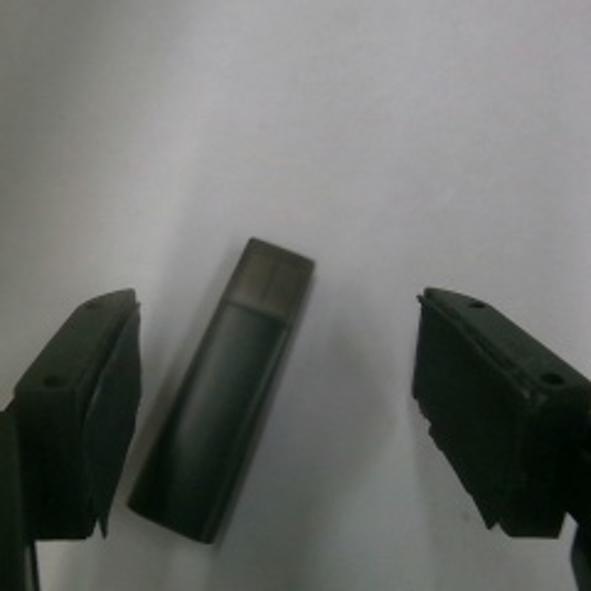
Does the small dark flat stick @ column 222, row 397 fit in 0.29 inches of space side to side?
no
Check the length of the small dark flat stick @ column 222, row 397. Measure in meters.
around 0.062 meters
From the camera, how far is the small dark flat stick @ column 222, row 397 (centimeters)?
around 10.9 centimeters
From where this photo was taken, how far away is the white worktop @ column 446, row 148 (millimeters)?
around 134 millimeters
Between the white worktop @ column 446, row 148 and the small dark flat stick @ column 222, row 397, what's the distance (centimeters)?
around 8.5 centimeters
